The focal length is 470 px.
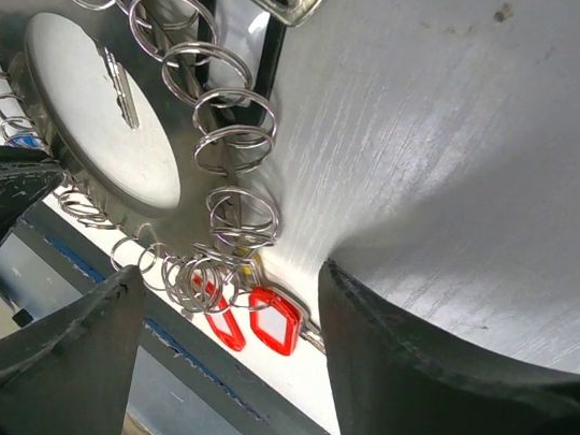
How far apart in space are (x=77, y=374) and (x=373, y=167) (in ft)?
0.26

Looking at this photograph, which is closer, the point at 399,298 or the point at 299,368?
the point at 399,298

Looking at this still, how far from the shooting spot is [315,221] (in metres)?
0.14

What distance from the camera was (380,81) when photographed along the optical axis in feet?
0.33

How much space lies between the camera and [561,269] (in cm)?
10.3

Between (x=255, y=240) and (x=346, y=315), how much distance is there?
52 mm

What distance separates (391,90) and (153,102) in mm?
78

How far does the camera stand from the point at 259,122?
0.413ft

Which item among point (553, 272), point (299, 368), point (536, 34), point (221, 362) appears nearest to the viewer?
point (536, 34)

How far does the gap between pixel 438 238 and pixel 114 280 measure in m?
0.08

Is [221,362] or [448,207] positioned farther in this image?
[221,362]

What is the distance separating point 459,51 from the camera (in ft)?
0.28

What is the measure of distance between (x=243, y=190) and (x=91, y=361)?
72 mm

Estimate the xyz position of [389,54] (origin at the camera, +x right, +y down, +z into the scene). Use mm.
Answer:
(19, -32, 95)

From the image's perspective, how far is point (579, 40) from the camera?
0.08 meters

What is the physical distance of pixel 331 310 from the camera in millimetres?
131

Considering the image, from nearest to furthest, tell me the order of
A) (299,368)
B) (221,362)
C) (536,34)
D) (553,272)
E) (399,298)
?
(536,34)
(553,272)
(399,298)
(299,368)
(221,362)

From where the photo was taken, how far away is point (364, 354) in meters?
0.10

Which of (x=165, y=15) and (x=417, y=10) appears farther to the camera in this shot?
(x=165, y=15)

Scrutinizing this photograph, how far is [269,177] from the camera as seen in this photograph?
0.457 feet

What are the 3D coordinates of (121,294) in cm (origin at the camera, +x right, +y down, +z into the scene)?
(-4.3, 2.0, 11.3)

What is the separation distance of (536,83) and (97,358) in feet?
0.32

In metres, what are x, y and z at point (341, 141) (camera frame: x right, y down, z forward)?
(0.012, -0.019, 0.115)
